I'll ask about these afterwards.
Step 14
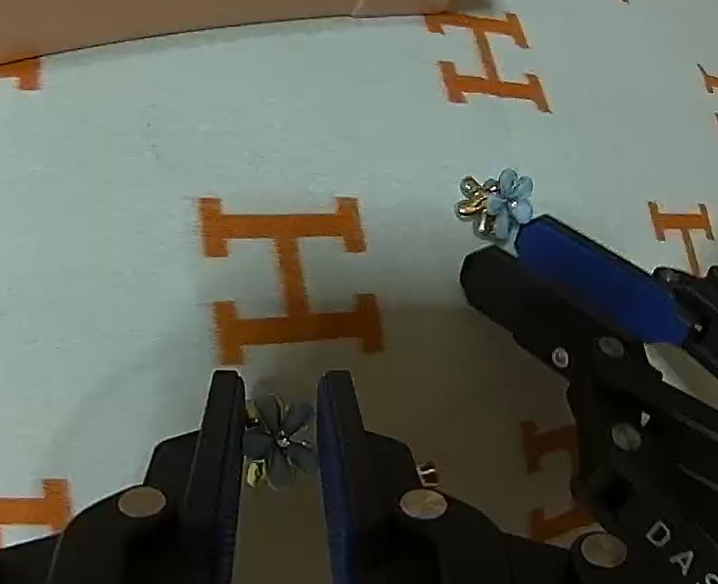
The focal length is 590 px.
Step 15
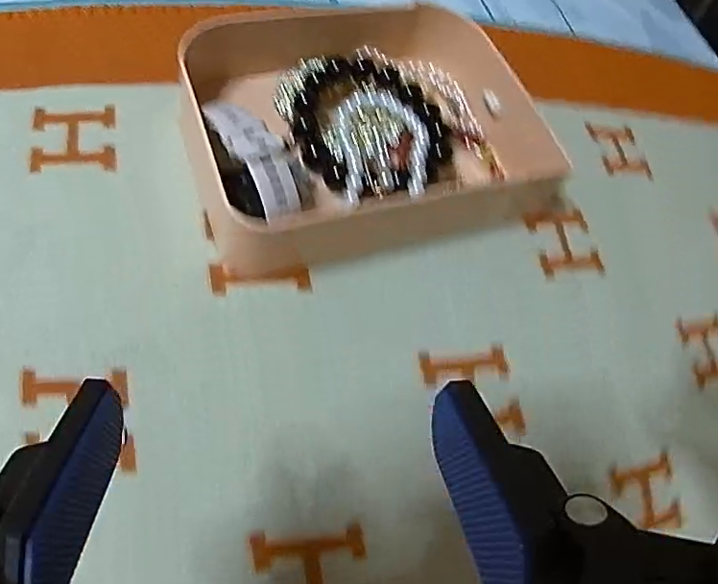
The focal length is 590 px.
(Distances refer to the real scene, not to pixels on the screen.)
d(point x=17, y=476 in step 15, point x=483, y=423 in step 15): 8.0 centimeters
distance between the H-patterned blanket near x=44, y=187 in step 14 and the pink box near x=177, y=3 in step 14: 6.3 centimeters
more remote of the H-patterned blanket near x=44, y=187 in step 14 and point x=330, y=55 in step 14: point x=330, y=55 in step 14
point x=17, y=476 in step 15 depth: 7.9 centimeters
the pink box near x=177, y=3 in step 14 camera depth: 14.3 centimeters
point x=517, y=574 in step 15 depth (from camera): 7.5 centimeters
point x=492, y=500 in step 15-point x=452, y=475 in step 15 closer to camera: point x=492, y=500 in step 15
